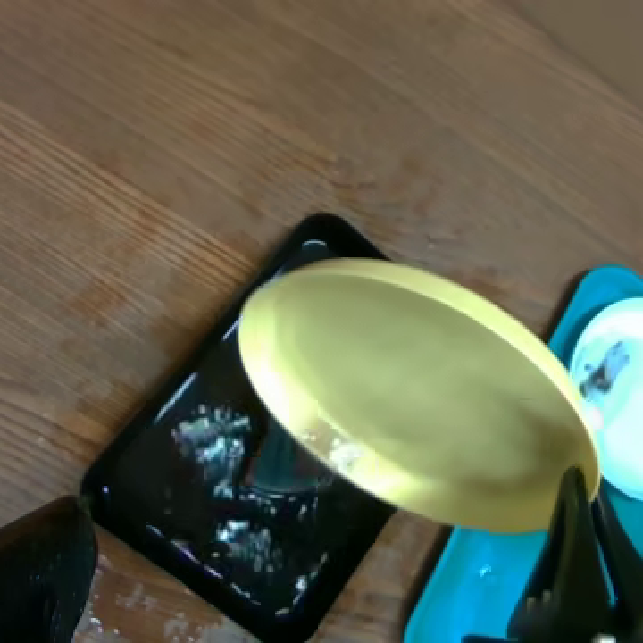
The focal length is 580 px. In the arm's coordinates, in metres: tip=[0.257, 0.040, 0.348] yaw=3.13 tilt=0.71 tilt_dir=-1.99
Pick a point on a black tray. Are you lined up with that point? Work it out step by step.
Black tray: at (190, 483)
Going straight down, the gripper lands at: (217, 454)
Gap right in the image ≈ -0.018 m
Gap up in the image ≈ -0.020 m
Image right, in the arm's axes = (cos(yaw), sin(yaw)) = (cos(3.13), sin(3.13)) = (-1.000, 0.012)
Image up, in the arm's axes = (-sin(yaw), cos(yaw)) = (-0.012, -1.000)
Move = gap right · image right + gap up · image up = -0.018 · (-1.000, 0.012) + (-0.020) · (-0.012, -1.000) = (0.018, 0.020) m
Target = tip + move = (0.257, 0.040) + (0.018, 0.020) = (0.275, 0.060) m
Length of the move = √(0.018² + 0.020²) = 0.027 m
Lined up (within 0.02 m)? 0.027 ≥ 0.02, so no
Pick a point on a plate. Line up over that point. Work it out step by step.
Plate: at (411, 393)
Going straight down, the gripper lands at: (217, 454)
Gap right in the image ≈ 0.079 m
Gap up in the image ≈ 0.035 m
Image right, in the arm's axes = (cos(yaw), sin(yaw)) = (cos(3.13), sin(3.13)) = (-1.000, 0.012)
Image up, in the arm's axes = (-sin(yaw), cos(yaw)) = (-0.012, -1.000)
Move = gap right · image right + gap up · image up = 0.079 · (-1.000, 0.012) + 0.035 · (-0.012, -1.000) = (-0.079, -0.034) m
Target = tip + move = (0.257, 0.040) + (-0.079, -0.034) = (0.178, 0.006) m
Length of the move = √((-0.079)² + (-0.034)²) = 0.086 m
Lined up before the move (within 0.02 m)? 0.086 ≥ 0.02, so no
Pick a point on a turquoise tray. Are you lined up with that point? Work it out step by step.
Turquoise tray: at (483, 572)
Going straight down, the gripper lands at: (217, 454)
Gap right in the image ≈ 0.216 m
Gap up in the image ≈ -0.096 m
Image right, in the arm's axes = (cos(yaw), sin(yaw)) = (cos(3.13), sin(3.13)) = (-1.000, 0.012)
Image up, in the arm's axes = (-sin(yaw), cos(yaw)) = (-0.012, -1.000)
Move = gap right · image right + gap up · image up = 0.216 · (-1.000, 0.012) + (-0.096) · (-0.012, -1.000) = (-0.215, 0.099) m
Target = tip + move = (0.257, 0.040) + (-0.215, 0.099) = (0.042, 0.139) m
Length of the move = √((-0.215)² + 0.099²) = 0.237 m
Lined up (within 0.02 m)? 0.237 ≥ 0.02, so no
